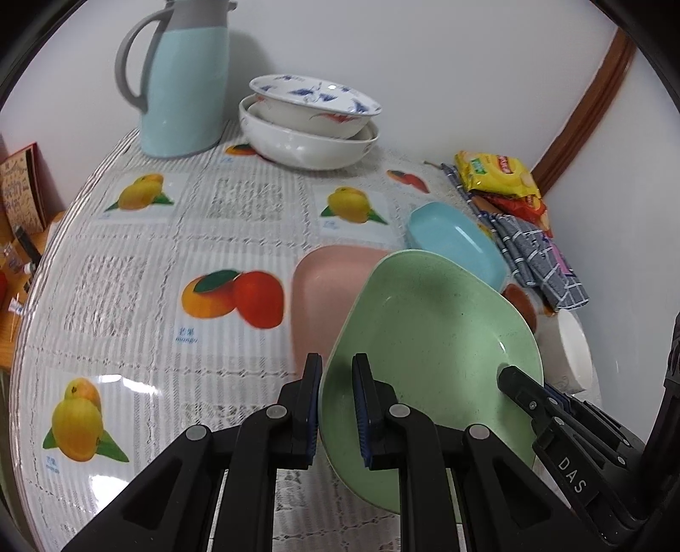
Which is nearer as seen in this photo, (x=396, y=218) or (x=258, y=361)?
(x=258, y=361)

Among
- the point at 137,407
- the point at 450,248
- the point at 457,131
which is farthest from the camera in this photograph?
the point at 457,131

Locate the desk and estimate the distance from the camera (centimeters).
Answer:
(128, 272), 17.2 centimeters

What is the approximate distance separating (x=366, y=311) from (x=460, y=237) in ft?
0.873

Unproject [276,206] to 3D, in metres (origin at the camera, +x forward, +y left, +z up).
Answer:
(0.263, 0.063, 0.095)

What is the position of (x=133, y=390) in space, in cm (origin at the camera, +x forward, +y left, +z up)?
(13.3, 14.1, -6.6)

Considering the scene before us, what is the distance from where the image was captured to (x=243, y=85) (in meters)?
0.306

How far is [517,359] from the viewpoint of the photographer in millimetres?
152

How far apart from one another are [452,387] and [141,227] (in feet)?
0.969

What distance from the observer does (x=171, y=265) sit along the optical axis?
0.190 m

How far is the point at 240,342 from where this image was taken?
0.591 feet

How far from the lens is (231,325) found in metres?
0.184

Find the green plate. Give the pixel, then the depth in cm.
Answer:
(429, 340), 15.7 cm

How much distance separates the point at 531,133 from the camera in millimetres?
440

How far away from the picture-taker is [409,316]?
0.521ft

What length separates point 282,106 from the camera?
0.755ft

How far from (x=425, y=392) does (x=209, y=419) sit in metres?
0.138

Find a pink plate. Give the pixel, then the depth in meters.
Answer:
(323, 293), 0.218 meters

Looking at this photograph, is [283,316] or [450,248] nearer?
[283,316]

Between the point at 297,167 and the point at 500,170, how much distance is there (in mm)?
406
